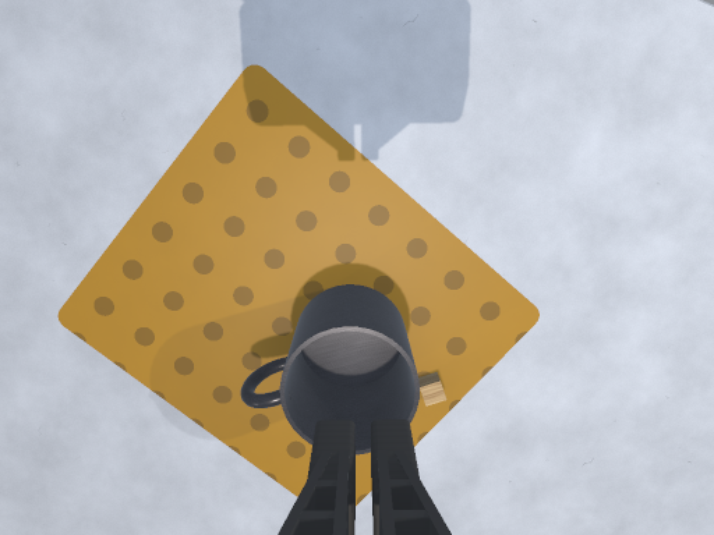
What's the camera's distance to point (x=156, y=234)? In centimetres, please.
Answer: About 43.0 cm.
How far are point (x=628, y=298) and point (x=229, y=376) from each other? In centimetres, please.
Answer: Roughly 33.4 cm.
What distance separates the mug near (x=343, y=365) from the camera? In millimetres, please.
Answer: Close to 452 mm.
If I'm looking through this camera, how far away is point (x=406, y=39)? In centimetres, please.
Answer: Somewhere near 39.7 cm.
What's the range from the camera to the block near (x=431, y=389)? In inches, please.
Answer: Looks like 17.4 in.
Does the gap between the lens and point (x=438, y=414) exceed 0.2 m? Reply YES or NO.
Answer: YES.
